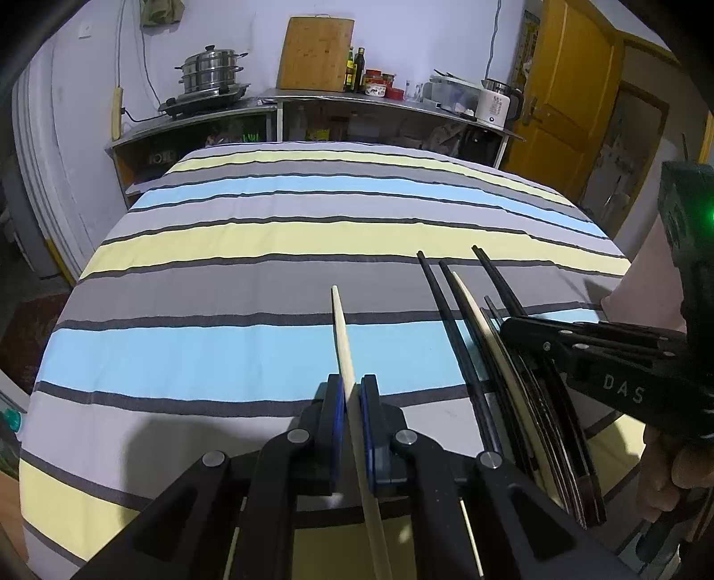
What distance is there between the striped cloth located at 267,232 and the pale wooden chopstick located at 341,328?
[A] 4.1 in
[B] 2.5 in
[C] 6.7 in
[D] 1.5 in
[A] 4.1 in
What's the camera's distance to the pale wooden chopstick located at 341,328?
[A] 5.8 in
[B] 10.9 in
[A] 5.8 in
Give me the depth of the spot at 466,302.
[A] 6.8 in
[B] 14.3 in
[A] 6.8 in
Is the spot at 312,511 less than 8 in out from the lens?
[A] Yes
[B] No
[A] Yes
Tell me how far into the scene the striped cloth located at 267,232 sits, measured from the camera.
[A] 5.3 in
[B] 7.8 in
[B] 7.8 in
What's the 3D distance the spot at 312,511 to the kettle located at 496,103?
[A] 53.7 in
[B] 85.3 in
[A] 53.7 in
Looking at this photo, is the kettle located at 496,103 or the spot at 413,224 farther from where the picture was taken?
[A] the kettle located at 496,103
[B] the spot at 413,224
[A] the kettle located at 496,103
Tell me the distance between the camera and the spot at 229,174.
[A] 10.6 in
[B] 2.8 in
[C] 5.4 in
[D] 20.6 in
[A] 10.6 in
